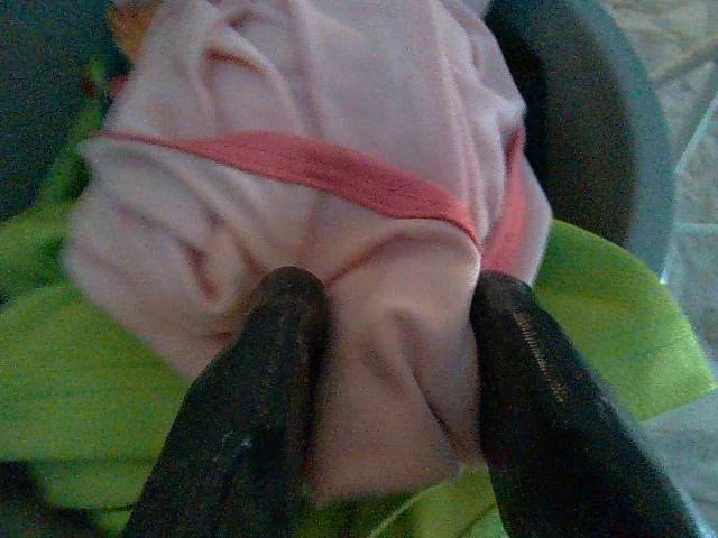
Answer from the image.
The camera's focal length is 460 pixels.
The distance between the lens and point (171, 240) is 4.0 inches.
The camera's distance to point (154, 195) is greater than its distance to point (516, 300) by 0.9 inches.
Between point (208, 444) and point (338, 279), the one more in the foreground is point (208, 444).
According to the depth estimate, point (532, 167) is 7.3 inches from the camera.
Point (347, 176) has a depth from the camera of 3.9 inches.
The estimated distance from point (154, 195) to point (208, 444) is 2.6 inches.
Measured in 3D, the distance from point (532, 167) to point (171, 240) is 5.7 inches.
